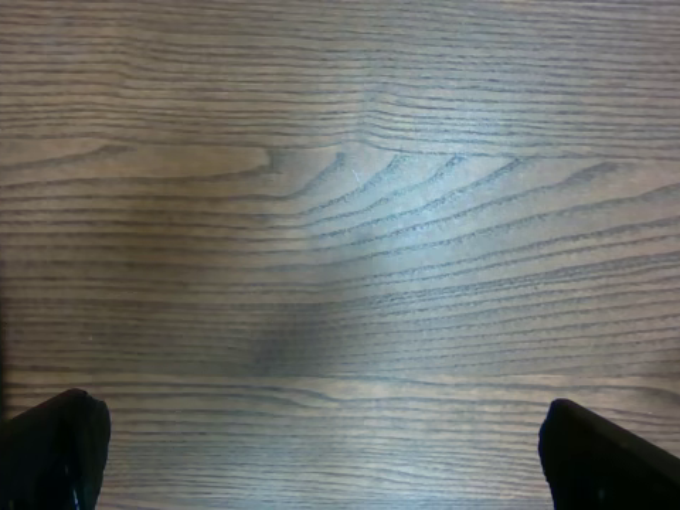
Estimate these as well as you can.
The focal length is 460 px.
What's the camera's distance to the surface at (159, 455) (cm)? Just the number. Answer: 25.1
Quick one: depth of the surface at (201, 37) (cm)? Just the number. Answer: 23.3
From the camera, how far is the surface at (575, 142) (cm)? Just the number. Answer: 25.2
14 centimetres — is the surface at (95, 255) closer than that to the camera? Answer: no
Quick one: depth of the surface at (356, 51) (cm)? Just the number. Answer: 24.0
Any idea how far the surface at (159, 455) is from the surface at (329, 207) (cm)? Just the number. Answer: 16.7
